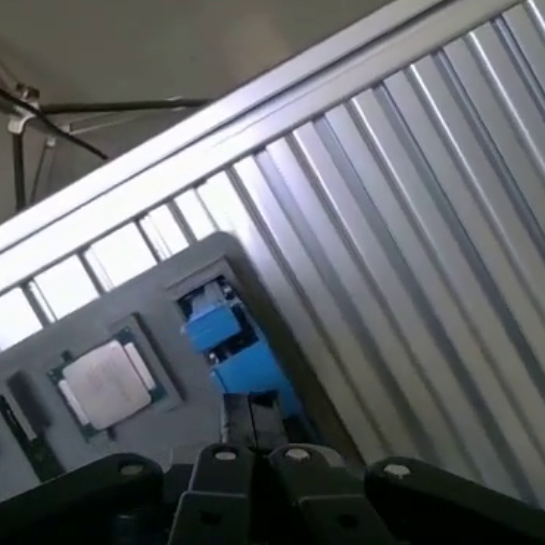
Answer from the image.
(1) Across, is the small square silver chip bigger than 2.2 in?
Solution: nope
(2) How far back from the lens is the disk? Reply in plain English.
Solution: It's roughly 7.6 in from the lens.
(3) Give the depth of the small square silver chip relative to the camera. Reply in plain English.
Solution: About 12.9 in.
